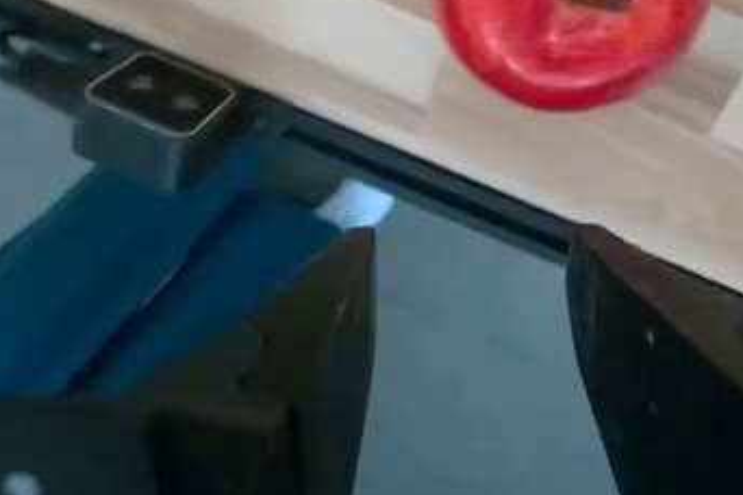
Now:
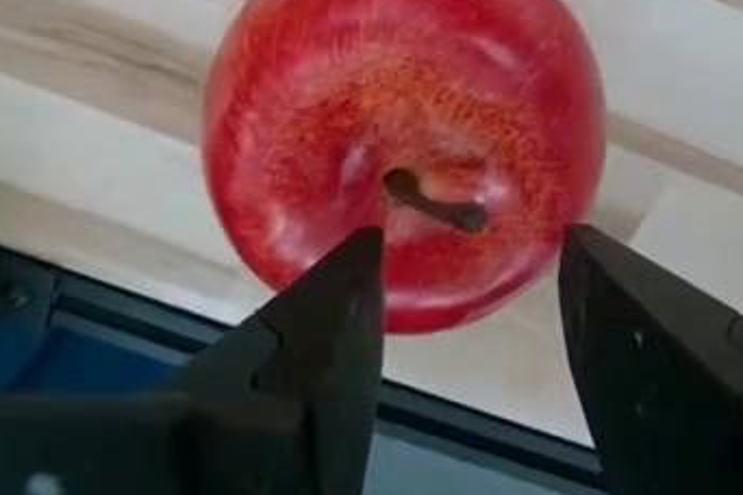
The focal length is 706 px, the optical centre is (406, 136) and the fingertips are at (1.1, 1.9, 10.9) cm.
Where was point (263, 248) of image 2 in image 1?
[477, 36]
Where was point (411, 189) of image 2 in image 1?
out of view
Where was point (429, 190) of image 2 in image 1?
out of view
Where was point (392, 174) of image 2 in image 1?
out of view
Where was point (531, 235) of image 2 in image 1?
[660, 27]
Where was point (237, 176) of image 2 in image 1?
out of view
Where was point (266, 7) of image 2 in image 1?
out of view
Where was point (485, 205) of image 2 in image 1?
out of view
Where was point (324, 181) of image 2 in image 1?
out of view
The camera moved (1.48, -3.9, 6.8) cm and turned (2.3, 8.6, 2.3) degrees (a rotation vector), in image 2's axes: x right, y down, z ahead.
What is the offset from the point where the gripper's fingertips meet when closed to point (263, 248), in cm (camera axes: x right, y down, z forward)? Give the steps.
In image 1: (477, 36)
Lens distortion: small
Without the rotation = (477, 36) rotated by (-2.3, -8.6, -2.3) degrees = (367, 64)
Disparity in y = 64 − 248 = -184 px
Pixels from centre = 64 − 136 = -72 px
Depth = (focal length × move down − pixels from centre × move ahead) ÷ disparity = (706 × (-3.9) − (-72) × 6.8) ÷ (-184) = (-2753.4 − (-489.6)) ÷ (-184) = -2263.8 ÷ (-184) = 12.3 cm
Right of the camera = (x − centre x) × depth ÷ focal length = (263 − 406) × 12.3 ÷ 706 = -2.5 cm
Down from the camera = (y − centre y) × depth ÷ focal length = (248 − 136) × 12.3 ÷ 706 = 2.0 cm
From the fingertips = (right, down, depth) − fingertips = (-2.5, 2.0, 12.3) − (1.1, 1.9, 10.9) = (-3.6, 0.1, 1.4) cm
Between the fingers? maybe
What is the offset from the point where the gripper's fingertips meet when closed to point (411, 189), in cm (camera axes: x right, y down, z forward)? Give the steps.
In image 1: out of view, so can't triangulate
Estimated depth ≈ 11.6 cm
Right of the camera = (x − centre x) × depth ÷ focal length = (411 − 406) × 11.6 ÷ 706 = 0.1 cm
Down from the camera = (y − centre y) × depth ÷ focal length = (189 − 136) × 11.6 ÷ 706 = 0.9 cm
From the fingertips = (right, down, depth) − fingertips = (0.1, 0.9, 11.6) − (1.1, 1.9, 10.9) = (-1.0, -1.0, 0.7) cm
Between the fingers? maybe
